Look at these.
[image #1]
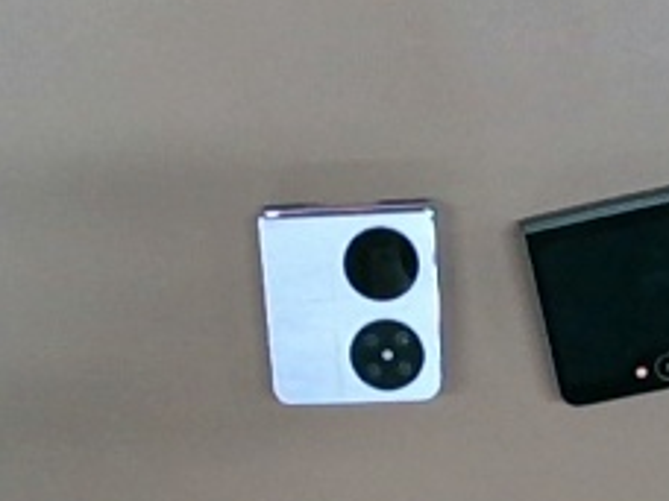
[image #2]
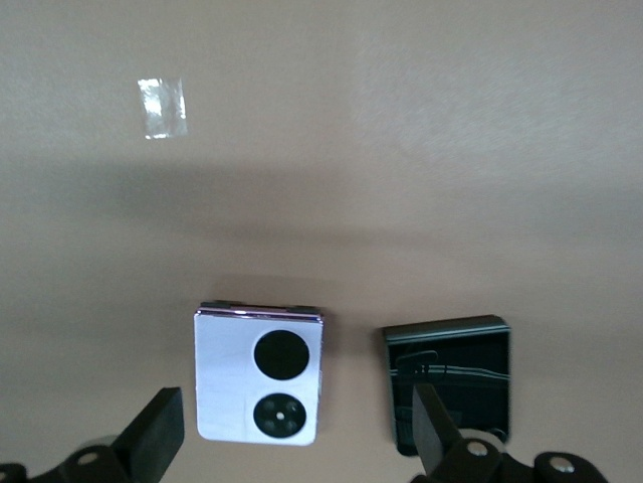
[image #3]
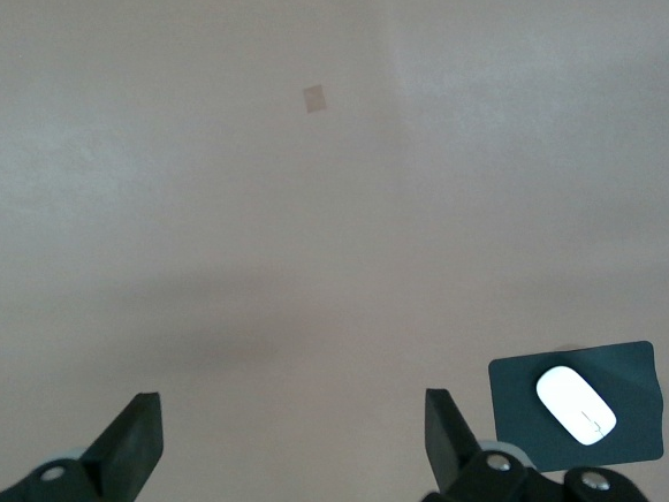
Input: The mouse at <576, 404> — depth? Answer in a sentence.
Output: I'd say 0.542 m.
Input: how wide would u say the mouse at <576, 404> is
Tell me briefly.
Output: Looks like 0.056 m.
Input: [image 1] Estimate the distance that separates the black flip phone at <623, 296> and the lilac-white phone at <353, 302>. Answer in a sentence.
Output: It's about 0.113 m.
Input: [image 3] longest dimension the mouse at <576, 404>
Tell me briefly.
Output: Roughly 0.109 m.
